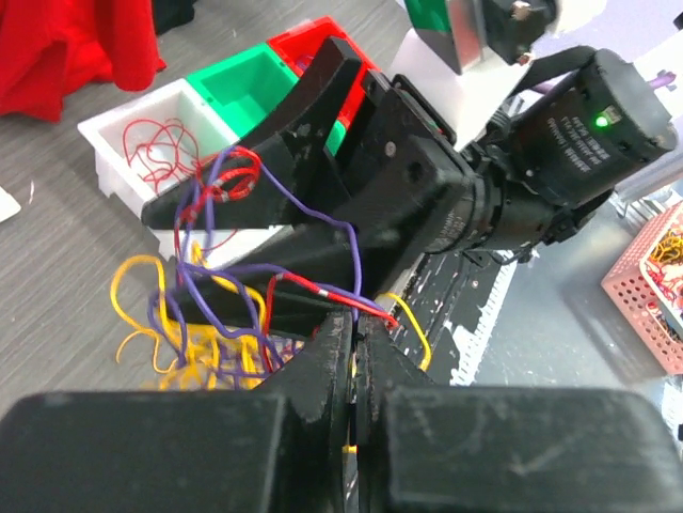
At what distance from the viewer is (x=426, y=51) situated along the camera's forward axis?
7.46 inches

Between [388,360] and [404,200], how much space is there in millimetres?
78

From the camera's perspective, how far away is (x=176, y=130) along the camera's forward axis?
20.50 inches

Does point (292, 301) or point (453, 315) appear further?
point (453, 315)

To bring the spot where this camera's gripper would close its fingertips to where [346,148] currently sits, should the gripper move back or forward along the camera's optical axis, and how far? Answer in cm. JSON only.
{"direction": "forward", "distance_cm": 6.9}

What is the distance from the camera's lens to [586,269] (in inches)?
30.15

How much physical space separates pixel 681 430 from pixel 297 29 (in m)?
0.832

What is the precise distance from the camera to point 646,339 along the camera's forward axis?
0.751 meters

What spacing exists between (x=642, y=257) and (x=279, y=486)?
32.59 inches

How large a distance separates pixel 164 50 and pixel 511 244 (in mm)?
517

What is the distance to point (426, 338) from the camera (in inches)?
22.68

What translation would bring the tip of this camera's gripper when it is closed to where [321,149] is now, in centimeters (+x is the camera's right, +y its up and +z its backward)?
(-1.2, 7.1, -7.5)

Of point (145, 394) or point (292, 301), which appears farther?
point (292, 301)

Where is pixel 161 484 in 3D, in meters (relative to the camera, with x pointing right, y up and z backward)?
(-0.012, -0.015, -0.031)

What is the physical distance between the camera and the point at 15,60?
37.8cm

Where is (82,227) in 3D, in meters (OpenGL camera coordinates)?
(-0.256, 0.029, -0.464)

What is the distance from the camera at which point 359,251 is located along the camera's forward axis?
0.176 metres

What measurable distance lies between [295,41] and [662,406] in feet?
2.569

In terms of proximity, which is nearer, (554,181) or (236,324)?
(236,324)

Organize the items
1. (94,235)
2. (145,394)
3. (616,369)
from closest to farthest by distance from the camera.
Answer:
(145,394) → (94,235) → (616,369)

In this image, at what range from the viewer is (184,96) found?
0.484m

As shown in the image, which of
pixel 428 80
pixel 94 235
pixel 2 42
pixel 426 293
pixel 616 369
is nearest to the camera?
pixel 428 80

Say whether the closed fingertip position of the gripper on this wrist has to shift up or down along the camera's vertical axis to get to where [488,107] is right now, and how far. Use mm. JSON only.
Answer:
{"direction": "up", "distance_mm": 76}

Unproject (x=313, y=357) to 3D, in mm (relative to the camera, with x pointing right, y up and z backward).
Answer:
(-6, -22, -99)

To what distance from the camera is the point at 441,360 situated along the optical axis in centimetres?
57.5

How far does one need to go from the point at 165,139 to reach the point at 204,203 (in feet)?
1.153

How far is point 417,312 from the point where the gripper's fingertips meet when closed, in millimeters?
455
